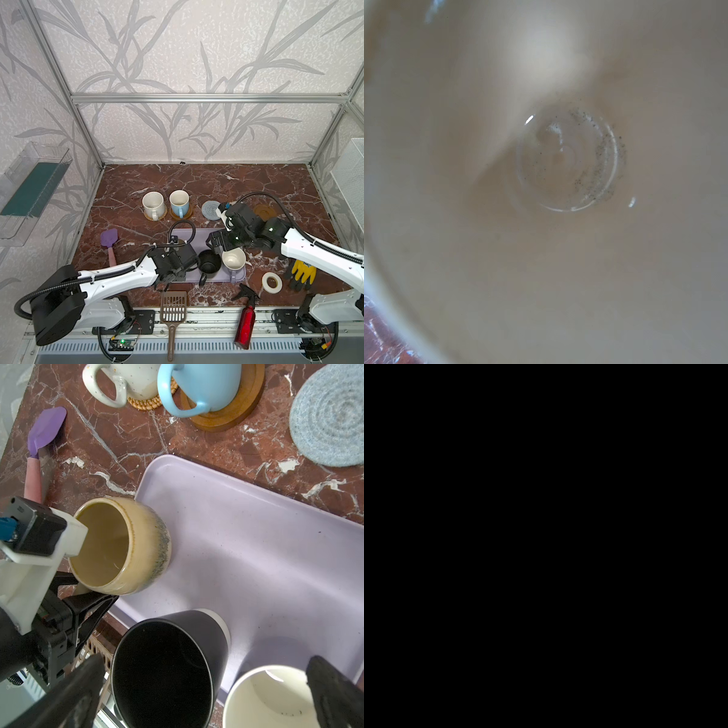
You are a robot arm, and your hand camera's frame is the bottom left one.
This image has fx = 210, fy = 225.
Q1. Vertical misalignment, gripper frame, to the grey-blue coaster seen at (349, 414): how much and which way?
[A] 107 mm up [B] 107 mm down
A1. A

Q2. Do you need to move left to be aligned with the grey-blue coaster seen at (349, 414)?
[A] No [B] Yes
A2. A

Q3. Looking at this frame, how far are the fingertips from the tray seen at (266, 540)?
[A] 103 mm [B] 168 mm [C] 63 mm [D] 275 mm
A3. B

Q4. Advance the TCP 75 mm along its approach direction: would it remain short of the grey-blue coaster seen at (349, 414)?
[A] No [B] Yes
A4. B

Q5. How far from the tips of my gripper is the black cup seen at (168, 663)?
[A] 154 mm [B] 263 mm
A5. A

